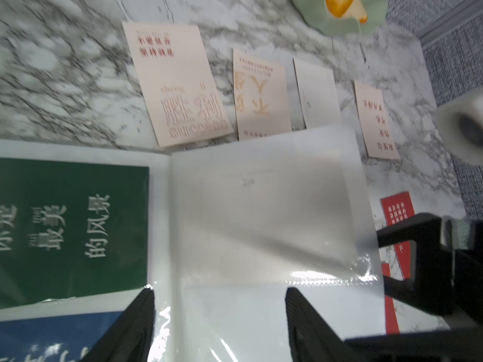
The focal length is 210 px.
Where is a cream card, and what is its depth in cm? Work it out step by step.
Pixel: (182, 96)
Endpoints: (159, 23), (197, 140)
Apparent span = √((197 - 159)² + (140 - 23)²) = 123 px
Physical span ≈ 14.0 cm
Distance = focal length · physical span / apparent span = 210 · 14.0 / 123 = 23.9 cm
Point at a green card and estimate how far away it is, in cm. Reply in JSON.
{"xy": [35, 231], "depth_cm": 15.3}
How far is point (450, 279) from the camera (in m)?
0.136
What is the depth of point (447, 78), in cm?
55.1
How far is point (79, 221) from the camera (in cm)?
16.5
